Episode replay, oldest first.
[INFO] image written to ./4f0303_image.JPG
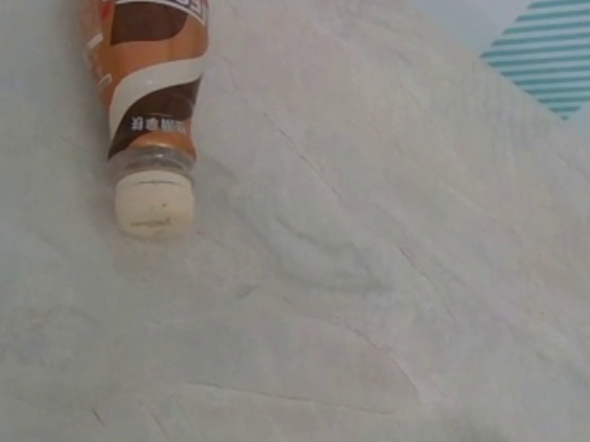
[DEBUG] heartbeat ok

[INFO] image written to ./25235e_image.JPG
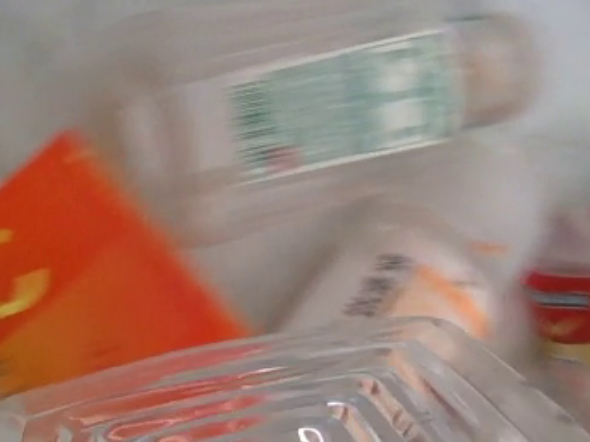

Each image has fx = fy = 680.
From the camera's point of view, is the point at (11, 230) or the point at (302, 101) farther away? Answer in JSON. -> {"result": "point at (302, 101)"}
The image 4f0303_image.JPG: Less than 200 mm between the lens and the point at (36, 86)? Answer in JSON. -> {"result": false}
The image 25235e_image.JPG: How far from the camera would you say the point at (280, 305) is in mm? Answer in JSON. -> {"result_mm": 240}
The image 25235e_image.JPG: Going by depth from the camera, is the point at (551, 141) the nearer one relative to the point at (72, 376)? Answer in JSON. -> {"result": false}
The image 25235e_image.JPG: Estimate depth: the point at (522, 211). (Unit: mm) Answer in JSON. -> {"result_mm": 234}
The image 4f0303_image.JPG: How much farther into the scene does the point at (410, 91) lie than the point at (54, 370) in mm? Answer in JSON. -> {"result_mm": 197}
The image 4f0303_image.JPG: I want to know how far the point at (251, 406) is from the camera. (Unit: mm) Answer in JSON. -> {"result_mm": 277}
